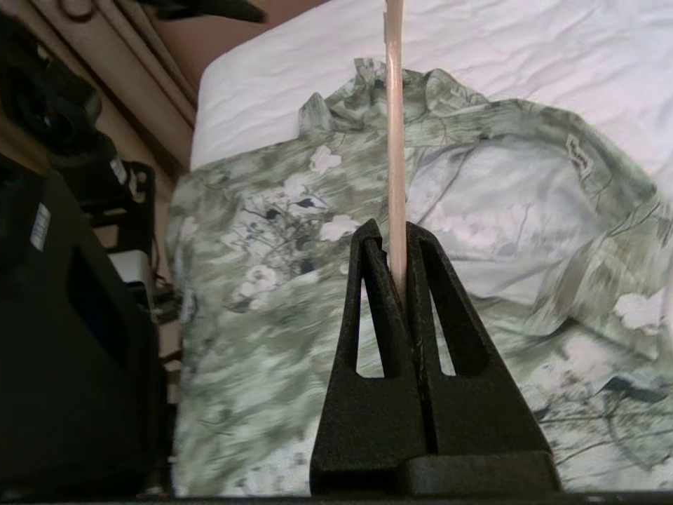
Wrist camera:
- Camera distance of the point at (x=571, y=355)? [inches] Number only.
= 12.8
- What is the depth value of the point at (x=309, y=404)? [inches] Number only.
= 15.1
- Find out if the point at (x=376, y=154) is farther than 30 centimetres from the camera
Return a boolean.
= True
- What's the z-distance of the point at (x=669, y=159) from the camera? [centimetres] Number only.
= 39.0
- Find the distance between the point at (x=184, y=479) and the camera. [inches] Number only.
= 16.0
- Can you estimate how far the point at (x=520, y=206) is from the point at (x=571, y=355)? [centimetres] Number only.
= 15.4
